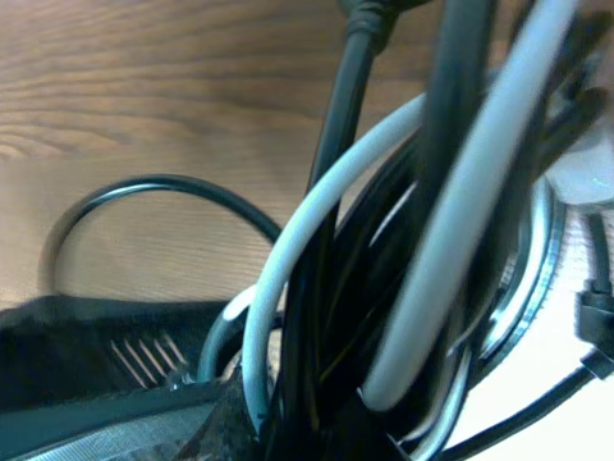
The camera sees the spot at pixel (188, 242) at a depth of 30.9 centimeters.
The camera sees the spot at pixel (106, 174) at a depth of 33.9 centimeters.
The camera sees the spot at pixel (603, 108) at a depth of 16.4 centimeters.
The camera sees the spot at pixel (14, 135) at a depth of 40.4 centimeters.
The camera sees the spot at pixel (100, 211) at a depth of 36.0 centimeters.
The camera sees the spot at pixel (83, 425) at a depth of 8.7 centimeters.
